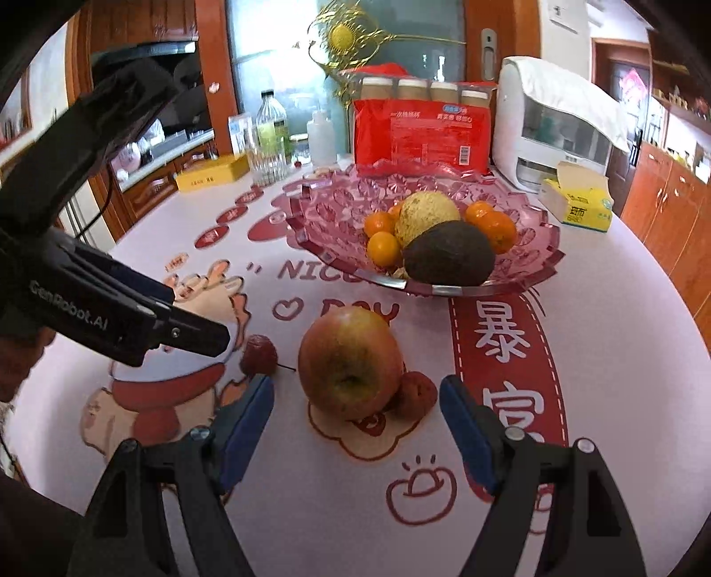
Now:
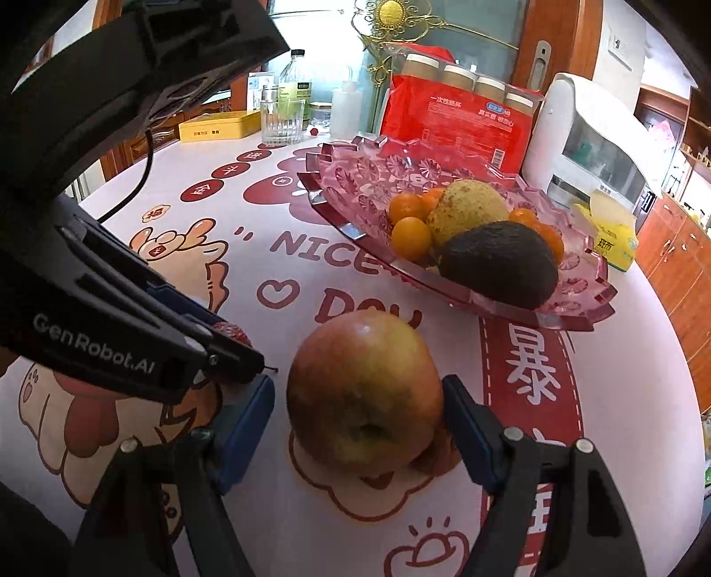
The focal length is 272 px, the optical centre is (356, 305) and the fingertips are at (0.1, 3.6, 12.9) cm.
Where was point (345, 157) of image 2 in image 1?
[322, 192]
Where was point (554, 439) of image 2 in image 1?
[527, 389]
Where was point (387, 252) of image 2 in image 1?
[356, 267]
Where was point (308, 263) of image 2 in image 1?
[308, 283]
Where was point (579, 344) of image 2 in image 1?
[550, 307]
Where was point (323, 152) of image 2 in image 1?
[303, 193]
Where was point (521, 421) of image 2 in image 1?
[492, 378]
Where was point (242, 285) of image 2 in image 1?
[260, 308]
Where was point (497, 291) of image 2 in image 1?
[445, 277]
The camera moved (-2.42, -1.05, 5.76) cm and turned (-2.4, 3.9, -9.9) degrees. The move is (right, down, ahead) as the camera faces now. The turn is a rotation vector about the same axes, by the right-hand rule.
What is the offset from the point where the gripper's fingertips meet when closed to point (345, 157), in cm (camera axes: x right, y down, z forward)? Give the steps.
Same point in image 1: (322, 192)
Lens distortion: large, but it mostly cancels out here
With the camera's turn undone = (322, 192) rotated by (2.4, -3.9, 9.9) degrees = (324, 171)
Disparity in x = 324 - 345 = -21 px
Pixels from centre = 324 - 356 = -32 px
Depth = (focal length * move right - pixels from centre * move ahead) / disparity = (272 * (-2.42) - (-32) * 5.76) / (-21) = (-658.24 - (-184.32)) / (-21) = -473.92 / (-21) = 22.6 cm
Right of the camera ~ -1.0 cm
Down from the camera ~ -13.8 cm
Offset = (right, down, depth) - fingertips = (-1.0, -13.8, 22.6) - (0.1, 3.6, 12.9) = (-1.1, -17.4, 9.7) cm
Between the fingers? no
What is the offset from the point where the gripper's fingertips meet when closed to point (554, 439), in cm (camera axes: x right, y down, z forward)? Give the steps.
Same point in image 1: (527, 389)
Lens distortion: too large to triangulate
Depth ~ 13.1 cm
Right of the camera ~ 13.4 cm
Down from the camera ~ 9.0 cm
Offset = (right, down, depth) - fingertips = (13.4, 9.0, 13.1) - (0.1, 3.6, 12.9) = (13.3, 5.4, 0.2) cm
Between the fingers? no
